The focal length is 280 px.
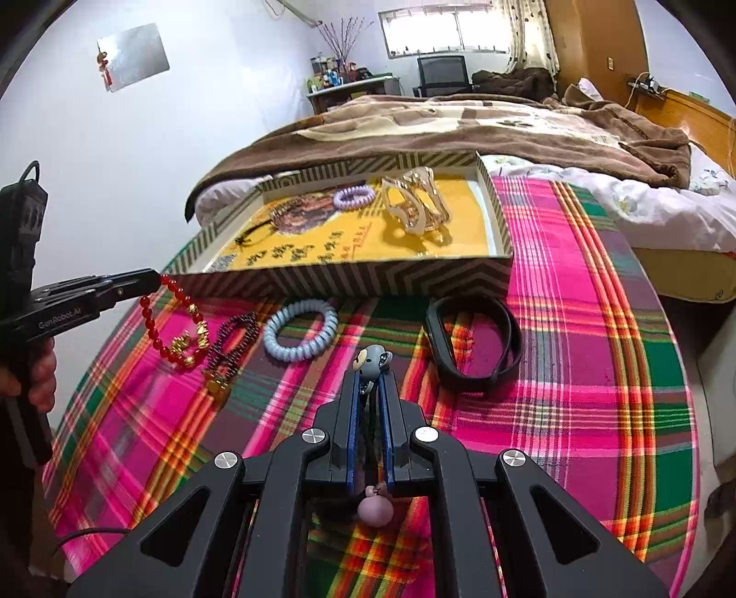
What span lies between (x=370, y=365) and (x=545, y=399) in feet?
0.318

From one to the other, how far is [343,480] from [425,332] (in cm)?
12.4

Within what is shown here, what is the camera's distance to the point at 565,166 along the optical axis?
1.454ft

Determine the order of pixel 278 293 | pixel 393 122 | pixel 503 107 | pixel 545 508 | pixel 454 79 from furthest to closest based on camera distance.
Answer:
pixel 454 79
pixel 503 107
pixel 393 122
pixel 278 293
pixel 545 508

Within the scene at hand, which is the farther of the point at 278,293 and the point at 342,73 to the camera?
the point at 342,73

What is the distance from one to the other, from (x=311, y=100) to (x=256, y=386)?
106.37 inches

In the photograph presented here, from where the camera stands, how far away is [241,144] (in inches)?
59.08

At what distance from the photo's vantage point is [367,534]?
98mm

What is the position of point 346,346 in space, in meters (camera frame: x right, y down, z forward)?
(-0.012, 0.024, 0.180)

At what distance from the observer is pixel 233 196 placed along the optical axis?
659 mm

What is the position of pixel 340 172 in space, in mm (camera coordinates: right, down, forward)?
(-36, -191, 364)

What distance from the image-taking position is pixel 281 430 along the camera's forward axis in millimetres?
146

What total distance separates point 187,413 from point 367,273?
0.539 ft

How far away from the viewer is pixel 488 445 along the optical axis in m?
0.116

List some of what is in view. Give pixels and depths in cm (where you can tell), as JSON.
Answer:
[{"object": "black band", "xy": [474, 345]}, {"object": "grey cartoon charm", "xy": [371, 359], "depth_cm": 12.0}, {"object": "pink bead", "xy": [375, 511], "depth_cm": 9.1}, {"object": "box", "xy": [368, 278], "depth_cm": 19.0}, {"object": "dark garnet bead bracelet", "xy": [232, 336]}, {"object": "purple coil tie", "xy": [353, 197]}]

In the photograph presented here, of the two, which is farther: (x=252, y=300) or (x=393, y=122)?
(x=393, y=122)

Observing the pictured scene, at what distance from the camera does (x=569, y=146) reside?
0.548m

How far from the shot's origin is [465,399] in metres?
0.137
